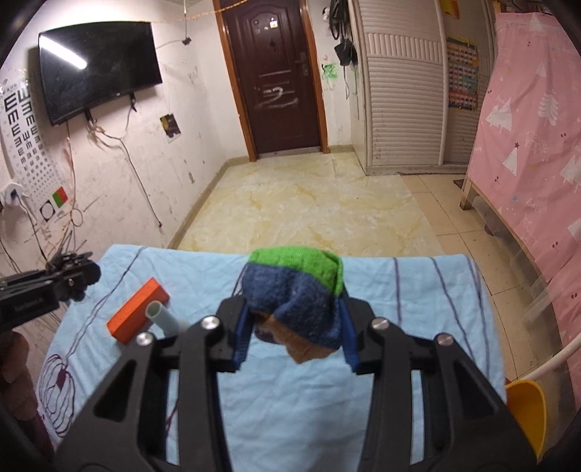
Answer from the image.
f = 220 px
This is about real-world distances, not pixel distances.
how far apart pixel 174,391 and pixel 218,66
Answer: 252.5 cm
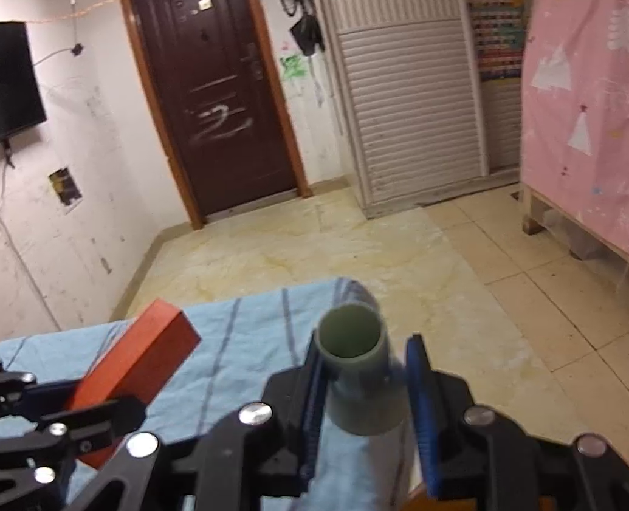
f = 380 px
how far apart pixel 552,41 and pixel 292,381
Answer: 152.6 cm
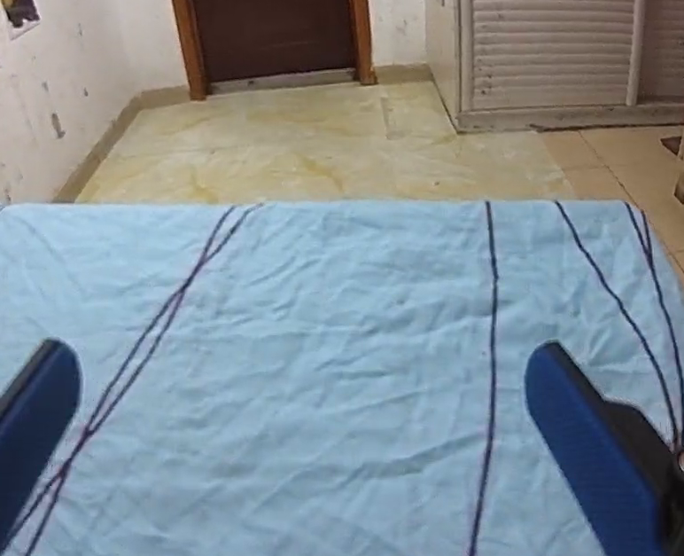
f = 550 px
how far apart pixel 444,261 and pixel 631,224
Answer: 12.6 cm
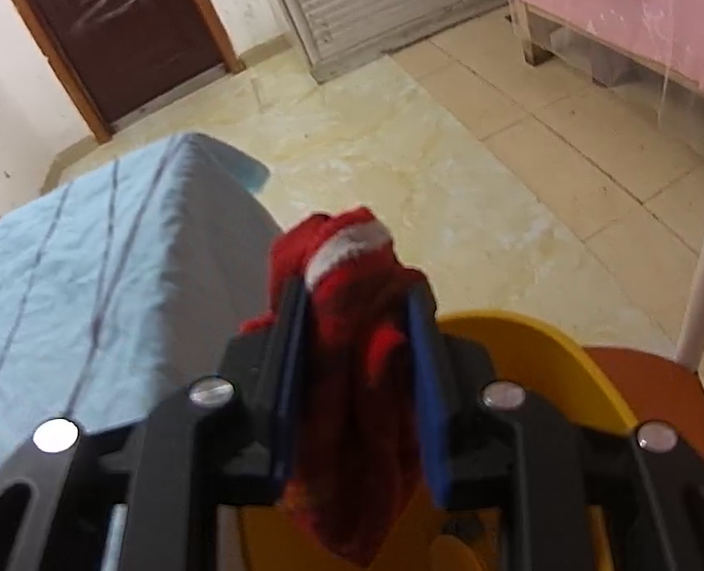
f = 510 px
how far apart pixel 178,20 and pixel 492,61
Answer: 158.6 cm
